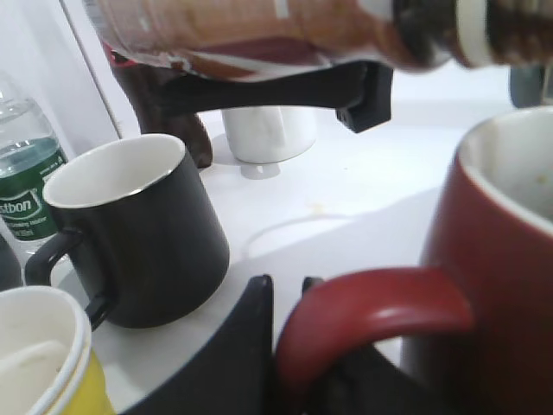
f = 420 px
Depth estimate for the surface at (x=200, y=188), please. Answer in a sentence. The surface at (x=200, y=188) sits 250 millimeters from the camera.
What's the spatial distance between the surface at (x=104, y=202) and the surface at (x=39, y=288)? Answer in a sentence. The distance separating the surface at (x=104, y=202) and the surface at (x=39, y=288) is roughly 57 millimeters.
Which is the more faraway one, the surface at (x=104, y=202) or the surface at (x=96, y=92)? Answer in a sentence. Of the surface at (x=104, y=202) and the surface at (x=96, y=92), the one farther from the camera is the surface at (x=96, y=92).
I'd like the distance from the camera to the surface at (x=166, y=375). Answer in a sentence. Seen from the camera, the surface at (x=166, y=375) lies at a depth of 220 millimeters.
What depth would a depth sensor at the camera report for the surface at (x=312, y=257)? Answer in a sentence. In camera coordinates, the surface at (x=312, y=257) has a depth of 273 millimeters.
